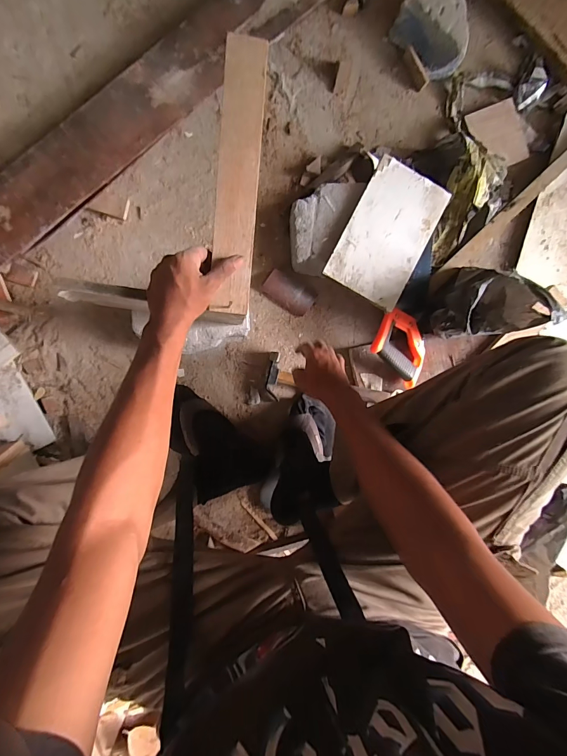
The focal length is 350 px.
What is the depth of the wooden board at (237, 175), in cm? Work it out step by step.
Opposite edges: (248, 35), (228, 319)
Real size ≈ 37.0 cm
Apparent size = √((248 − 228)² + (319 − 35)²) = 285 px
Depth = focal length × real size ÷ apparent size = 350 × 37.0 ÷ 285 = 45.4 cm
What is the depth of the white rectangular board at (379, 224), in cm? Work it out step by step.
Opposite edges: (419, 174), (356, 294)
Real size ≈ 24.9 cm
Apparent size = √((419 − 356)² + (294 − 174)²) = 136 px
Depth = focal length × real size ÷ apparent size = 350 × 24.9 ÷ 136 = 64.1 cm
